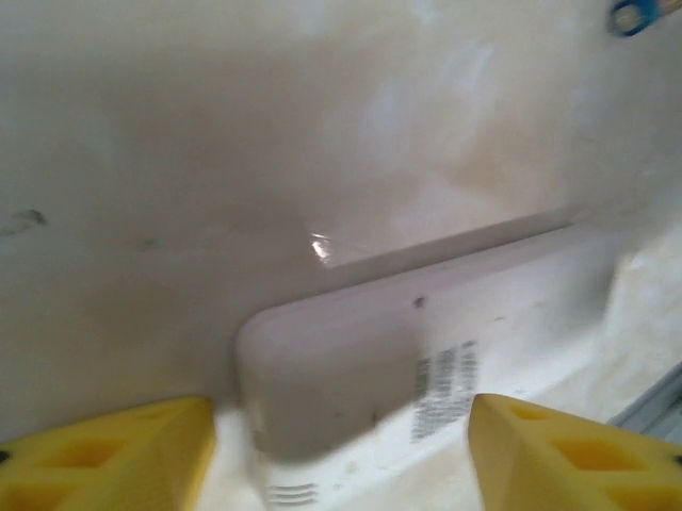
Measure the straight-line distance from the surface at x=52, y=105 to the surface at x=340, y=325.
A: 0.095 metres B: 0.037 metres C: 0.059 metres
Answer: C
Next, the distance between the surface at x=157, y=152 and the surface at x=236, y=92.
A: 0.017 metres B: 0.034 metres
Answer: A
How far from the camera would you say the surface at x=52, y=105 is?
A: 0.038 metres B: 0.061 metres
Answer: B
